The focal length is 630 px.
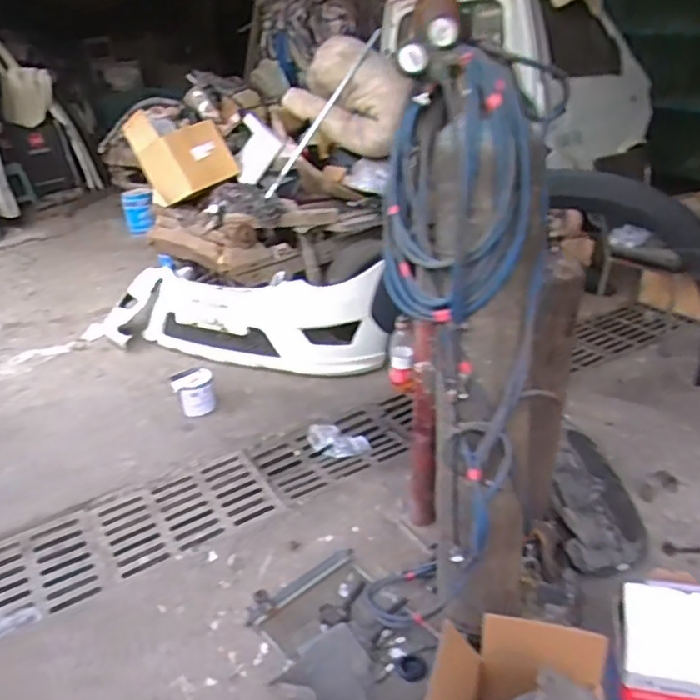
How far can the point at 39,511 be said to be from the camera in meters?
2.227

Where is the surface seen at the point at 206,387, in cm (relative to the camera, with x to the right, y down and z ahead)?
(-62.0, 16.0, 269.8)

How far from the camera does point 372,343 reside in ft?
9.727

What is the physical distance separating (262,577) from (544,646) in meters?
0.888

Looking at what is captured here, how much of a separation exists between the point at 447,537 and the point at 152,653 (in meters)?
0.835

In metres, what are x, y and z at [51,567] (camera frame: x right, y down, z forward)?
(-0.973, 0.710, 2.037)

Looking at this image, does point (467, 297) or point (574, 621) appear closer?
point (467, 297)

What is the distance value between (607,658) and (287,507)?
114.5 centimetres

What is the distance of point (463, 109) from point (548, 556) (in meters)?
1.271

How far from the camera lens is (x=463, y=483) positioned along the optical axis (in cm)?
137.6

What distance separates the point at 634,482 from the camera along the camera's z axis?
2143 millimetres

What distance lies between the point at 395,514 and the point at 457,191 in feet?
3.689

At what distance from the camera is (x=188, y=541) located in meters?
2.078

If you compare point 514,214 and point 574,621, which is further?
point 574,621

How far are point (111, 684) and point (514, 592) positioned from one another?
1072 mm

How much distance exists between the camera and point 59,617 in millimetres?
1851

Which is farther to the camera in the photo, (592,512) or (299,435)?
(299,435)

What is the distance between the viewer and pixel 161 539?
2110 mm

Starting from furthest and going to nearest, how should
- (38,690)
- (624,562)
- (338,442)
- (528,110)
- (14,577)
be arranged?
(338,442), (14,577), (624,562), (38,690), (528,110)

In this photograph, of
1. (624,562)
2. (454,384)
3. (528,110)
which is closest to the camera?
(528,110)

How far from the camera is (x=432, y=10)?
1212mm

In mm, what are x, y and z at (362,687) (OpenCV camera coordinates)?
(31, 818, 1517)

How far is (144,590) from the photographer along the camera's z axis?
1858mm
